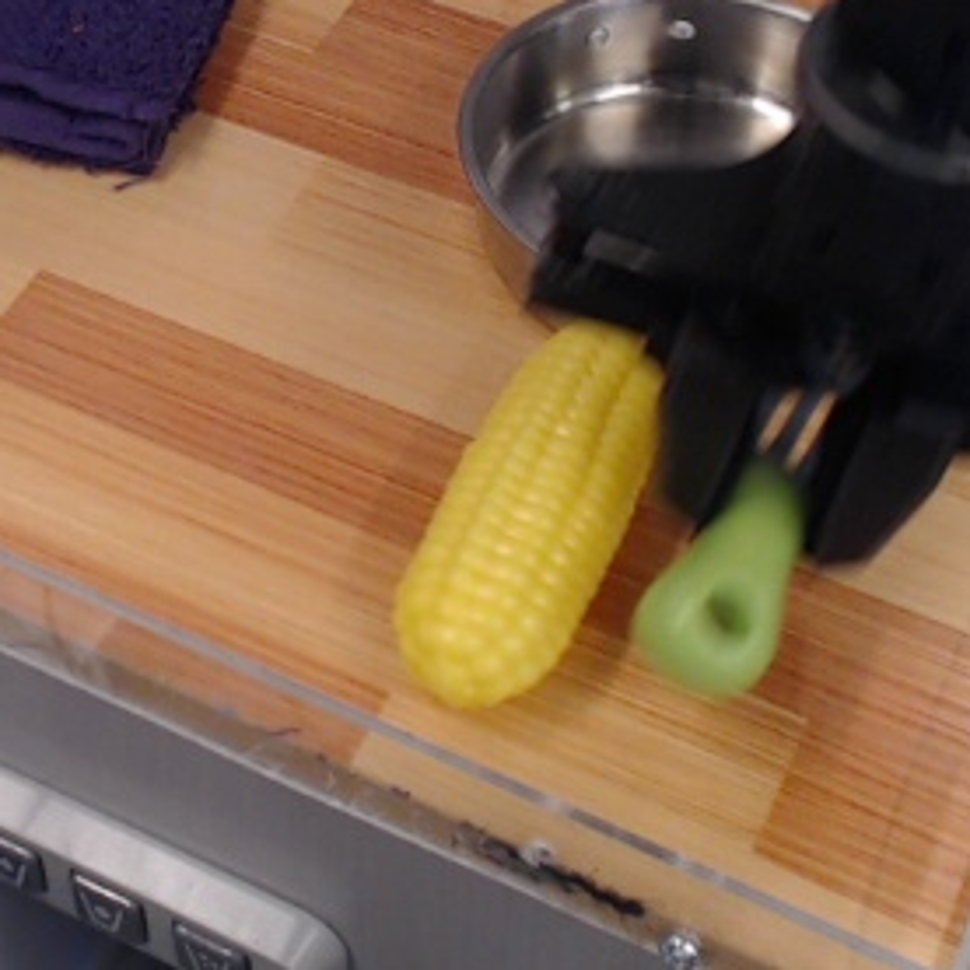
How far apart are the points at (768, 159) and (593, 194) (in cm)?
3.2
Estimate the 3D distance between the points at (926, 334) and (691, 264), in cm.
3.8
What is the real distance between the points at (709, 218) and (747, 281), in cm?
1.4
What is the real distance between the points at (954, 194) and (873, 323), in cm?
3.2
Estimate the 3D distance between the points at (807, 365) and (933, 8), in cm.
8.5
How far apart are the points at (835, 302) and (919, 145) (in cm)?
4.3
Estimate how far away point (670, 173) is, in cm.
35.3
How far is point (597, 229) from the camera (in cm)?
34.6
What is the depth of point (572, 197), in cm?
34.8
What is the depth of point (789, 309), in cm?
33.8
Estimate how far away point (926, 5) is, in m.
0.29
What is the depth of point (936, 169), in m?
0.30
